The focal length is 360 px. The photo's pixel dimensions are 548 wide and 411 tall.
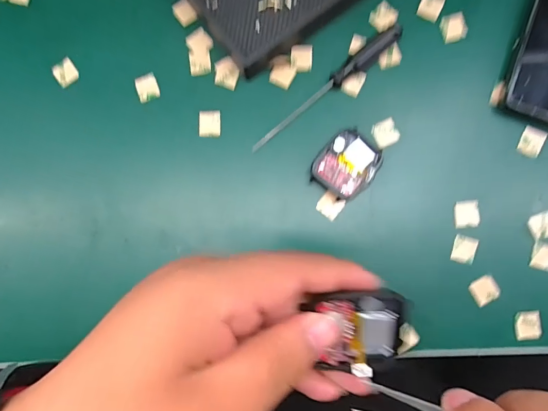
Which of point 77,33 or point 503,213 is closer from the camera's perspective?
point 503,213

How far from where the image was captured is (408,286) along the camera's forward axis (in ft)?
0.816

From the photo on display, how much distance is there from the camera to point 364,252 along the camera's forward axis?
0.252 metres

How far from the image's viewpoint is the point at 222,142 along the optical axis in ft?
0.864

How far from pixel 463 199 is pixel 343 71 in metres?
0.122

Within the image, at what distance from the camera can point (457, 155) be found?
0.255m

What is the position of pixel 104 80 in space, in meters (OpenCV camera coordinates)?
(-0.126, -0.093, 0.269)

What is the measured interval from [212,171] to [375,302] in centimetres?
15.3

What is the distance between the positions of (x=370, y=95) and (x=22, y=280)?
284mm

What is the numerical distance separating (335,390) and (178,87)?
224 millimetres

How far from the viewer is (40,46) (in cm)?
27.3

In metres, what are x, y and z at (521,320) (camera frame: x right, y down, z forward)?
(0.167, 0.077, 0.244)

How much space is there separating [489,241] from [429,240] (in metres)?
0.040

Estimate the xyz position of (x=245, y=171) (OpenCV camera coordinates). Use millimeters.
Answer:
(-21, -24, 260)

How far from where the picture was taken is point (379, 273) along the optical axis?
0.251m

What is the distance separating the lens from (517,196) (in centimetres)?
25.1

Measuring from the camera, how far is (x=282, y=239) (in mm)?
255

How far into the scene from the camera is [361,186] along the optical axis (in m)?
0.247

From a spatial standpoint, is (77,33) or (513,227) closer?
(513,227)

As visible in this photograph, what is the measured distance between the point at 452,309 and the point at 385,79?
0.170 meters
